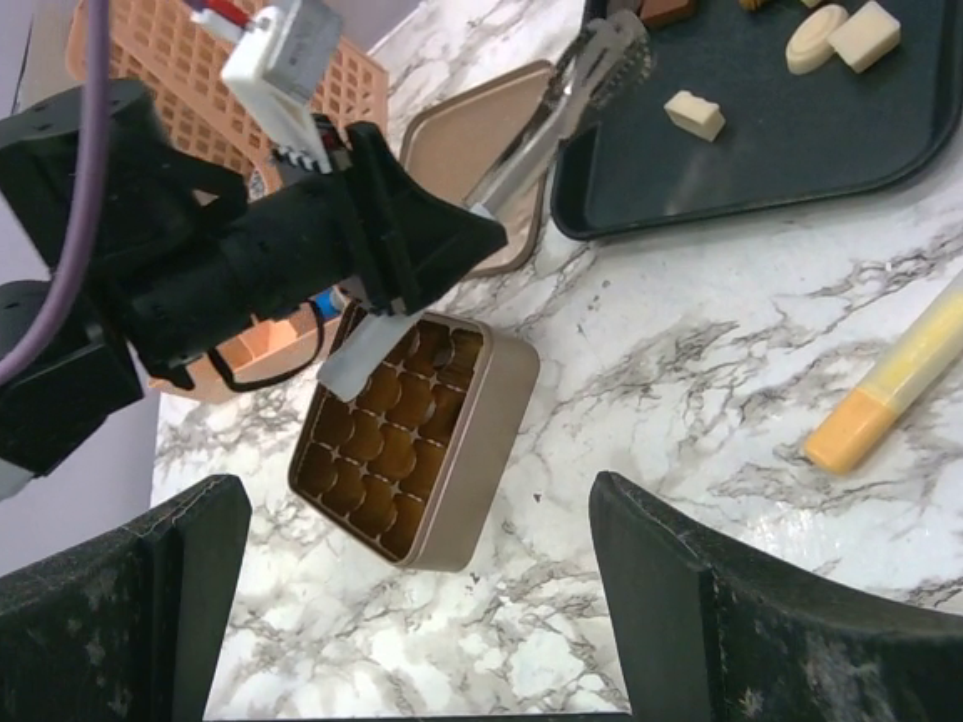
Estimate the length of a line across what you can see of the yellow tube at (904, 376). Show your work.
Physical span ≈ 2.4 cm
Edges: (882, 355), (921, 392)
Apparent span = √((921 − 882)² + (392 − 355)²) = 54 px
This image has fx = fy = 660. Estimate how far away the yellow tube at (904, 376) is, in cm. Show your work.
Depth = focal length × physical span ÷ apparent span = 660 × 2.4 ÷ 54 = 29.3 cm
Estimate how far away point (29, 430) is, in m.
0.292
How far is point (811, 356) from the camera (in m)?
0.354
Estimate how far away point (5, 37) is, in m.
0.725
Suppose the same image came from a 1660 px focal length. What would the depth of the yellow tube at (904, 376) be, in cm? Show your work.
Depth = focal length × physical span ÷ apparent span = 1660 × 2.4 ÷ 54 = 73.8 cm
